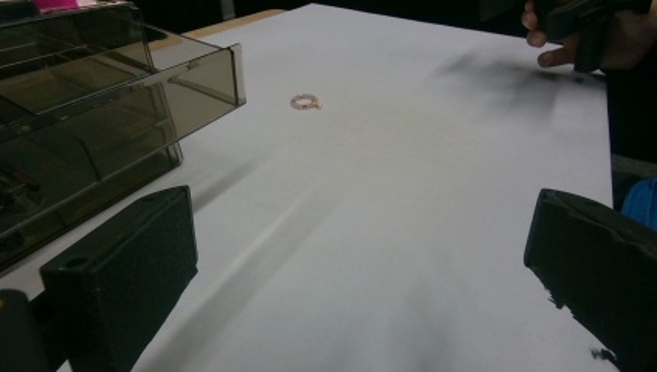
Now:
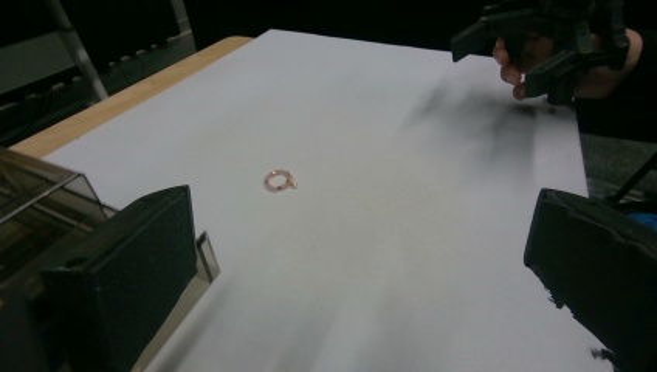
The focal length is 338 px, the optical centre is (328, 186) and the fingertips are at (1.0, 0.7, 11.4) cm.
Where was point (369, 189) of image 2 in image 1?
[389, 117]
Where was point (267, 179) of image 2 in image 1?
[294, 100]
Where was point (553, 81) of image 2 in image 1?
[577, 23]
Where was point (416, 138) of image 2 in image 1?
[438, 86]
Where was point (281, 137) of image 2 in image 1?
[311, 73]
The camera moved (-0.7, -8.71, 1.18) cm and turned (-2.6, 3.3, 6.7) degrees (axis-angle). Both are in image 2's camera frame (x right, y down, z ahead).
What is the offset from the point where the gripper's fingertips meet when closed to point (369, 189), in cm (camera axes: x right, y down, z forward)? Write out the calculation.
Match in image 1: (389, 117)
Lens distortion: small
Corrected for the turn = (389, 117) rotated by (2.6, -3.3, -6.7) degrees = (360, 96)
Shift in y = 96 - 189 = -93 px
Pixels from centre = 96 - 186 = -90 px
Depth = (focal length * move down - pixels from centre * move ahead) / shift = (338 * (-8.71) - (-90) * 1.18) / (-93) = (-2943.98 - (-106.2)) / (-93) = -2837.78 / (-93) = 30.5 cm
Right of the camera = (x - centre x) * depth / focal length = (369 - 328) * 30.5 / 338 = 3.7 cm
Down from the camera = (y - centre y) * depth / focal length = (189 - 186) * 30.5 / 338 = 0.3 cm
From the fingertips = (right, down, depth) - fingertips = (3.7, 0.3, 30.5) - (1.0, 0.7, 11.4) = (2.7, -0.4, 19.1) cm
If I closed now, would that point be between the fingertips? no
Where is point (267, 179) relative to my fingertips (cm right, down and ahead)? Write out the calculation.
Match in image 1: (294, 100)
Lens distortion: small
Corrected for the turn = (294, 100) rotated by (2.6, -3.3, -6.7) degrees = (263, 89)
Shift in y = 89 - 179 = -90 px
Pixels from centre = 89 - 186 = -97 px
Depth = (focal length * move down - pixels from centre * move ahead) / shift = (338 * (-8.71) - (-97) * 1.18) / (-90) = (-2943.98 - (-114.46)) / (-90) = -2829.52 / (-90) = 31.4 cm
Right of the camera = (x - centre x) * depth / focal length = (267 - 328) * 31.4 / 338 = -5.7 cm
Down from the camera = (y - centre y) * depth / focal length = (179 - 186) * 31.4 / 338 = -0.7 cm
From the fingertips = (right, down, depth) - fingertips = (-5.7, -0.7, 31.4) - (1.0, 0.7, 11.4) = (-6.7, -1.4, 20.0) cm
If I closed now, would that point be between the fingertips? no
